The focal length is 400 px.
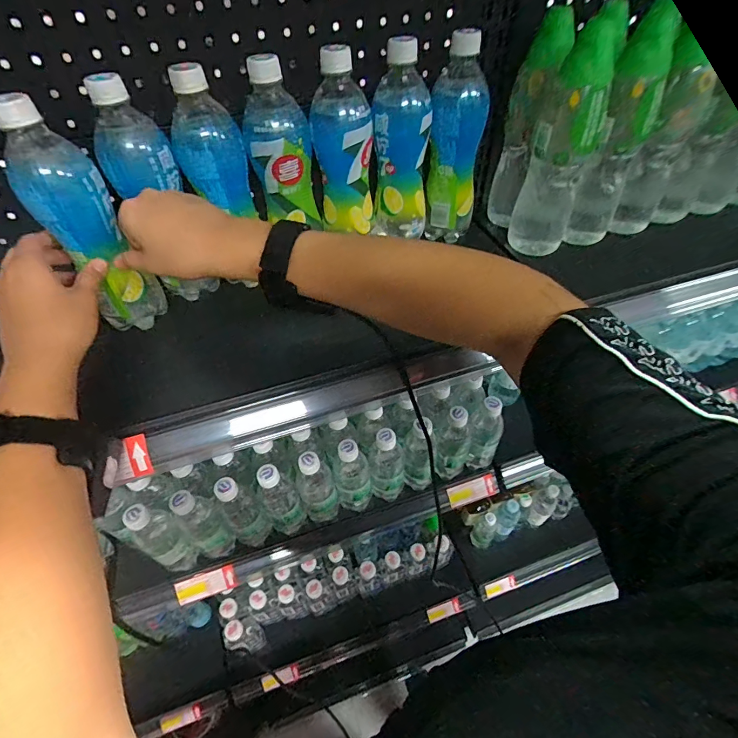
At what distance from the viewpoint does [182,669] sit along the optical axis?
1.013 m

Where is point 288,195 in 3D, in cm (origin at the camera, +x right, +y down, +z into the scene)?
(-8.9, -19.2, 43.9)

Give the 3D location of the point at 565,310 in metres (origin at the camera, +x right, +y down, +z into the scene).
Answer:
(0.146, -0.043, 0.293)

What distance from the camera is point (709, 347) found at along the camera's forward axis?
2.566ft

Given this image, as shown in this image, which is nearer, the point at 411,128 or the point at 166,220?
the point at 166,220

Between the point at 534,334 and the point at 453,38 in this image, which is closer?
the point at 534,334

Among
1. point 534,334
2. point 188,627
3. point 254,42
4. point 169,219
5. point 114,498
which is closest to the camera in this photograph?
point 534,334

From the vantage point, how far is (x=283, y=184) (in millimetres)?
427

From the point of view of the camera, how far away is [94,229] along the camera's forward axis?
14.89 inches

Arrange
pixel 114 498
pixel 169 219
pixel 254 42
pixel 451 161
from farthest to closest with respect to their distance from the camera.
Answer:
1. pixel 114 498
2. pixel 451 161
3. pixel 254 42
4. pixel 169 219

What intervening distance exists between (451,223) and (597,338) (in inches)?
12.24

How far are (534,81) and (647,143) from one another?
15.8 centimetres

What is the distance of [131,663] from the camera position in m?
0.981

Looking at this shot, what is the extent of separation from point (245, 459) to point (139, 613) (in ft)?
2.307

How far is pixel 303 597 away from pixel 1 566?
3.024ft

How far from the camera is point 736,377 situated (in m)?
0.918

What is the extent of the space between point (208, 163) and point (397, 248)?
21.4 cm

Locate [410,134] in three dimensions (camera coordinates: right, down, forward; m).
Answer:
(0.046, -0.261, 0.438)

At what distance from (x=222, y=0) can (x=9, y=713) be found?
1.746 feet

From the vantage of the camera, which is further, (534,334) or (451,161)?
(451,161)

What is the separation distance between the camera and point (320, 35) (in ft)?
1.310

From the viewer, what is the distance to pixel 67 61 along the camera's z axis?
0.354 meters

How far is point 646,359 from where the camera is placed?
0.261 meters
